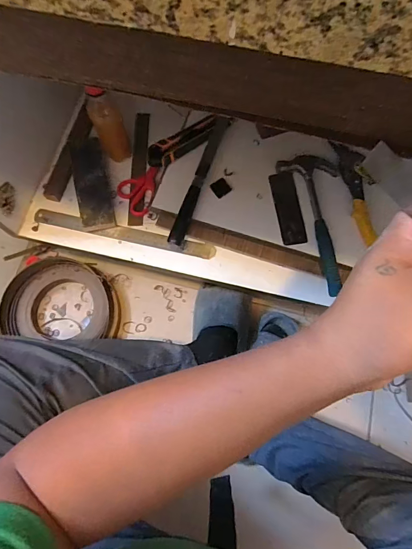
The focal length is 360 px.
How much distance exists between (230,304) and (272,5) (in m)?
0.566

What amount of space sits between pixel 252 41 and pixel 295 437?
0.564m

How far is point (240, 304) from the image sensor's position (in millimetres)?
677

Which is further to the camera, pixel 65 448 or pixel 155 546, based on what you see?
pixel 155 546

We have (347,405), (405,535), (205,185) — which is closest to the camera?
(405,535)

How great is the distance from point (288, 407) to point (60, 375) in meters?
0.367

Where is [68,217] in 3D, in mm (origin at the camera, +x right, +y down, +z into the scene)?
(-265, -110, 688)

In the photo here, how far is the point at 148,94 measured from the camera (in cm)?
24.3

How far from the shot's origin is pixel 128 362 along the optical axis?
1.799 feet

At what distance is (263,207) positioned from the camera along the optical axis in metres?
0.630

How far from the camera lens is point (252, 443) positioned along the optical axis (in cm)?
23.0

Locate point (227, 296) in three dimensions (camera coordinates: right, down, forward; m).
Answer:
(0.042, 0.043, 0.691)

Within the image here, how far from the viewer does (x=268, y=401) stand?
0.711 ft

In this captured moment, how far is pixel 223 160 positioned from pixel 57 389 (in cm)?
45.7

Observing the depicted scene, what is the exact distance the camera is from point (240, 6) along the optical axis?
0.134m

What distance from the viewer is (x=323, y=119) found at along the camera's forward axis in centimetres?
22.3

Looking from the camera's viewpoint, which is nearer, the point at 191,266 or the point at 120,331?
the point at 191,266

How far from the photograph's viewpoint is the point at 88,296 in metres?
0.782

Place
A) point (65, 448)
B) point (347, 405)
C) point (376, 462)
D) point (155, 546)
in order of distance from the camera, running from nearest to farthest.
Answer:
point (65, 448) < point (155, 546) < point (376, 462) < point (347, 405)

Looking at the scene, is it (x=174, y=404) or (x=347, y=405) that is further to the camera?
(x=347, y=405)

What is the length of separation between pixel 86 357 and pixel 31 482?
0.980 ft

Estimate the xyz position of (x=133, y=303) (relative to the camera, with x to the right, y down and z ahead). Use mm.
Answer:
(-157, 62, 772)

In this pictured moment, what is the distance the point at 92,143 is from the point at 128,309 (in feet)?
1.175
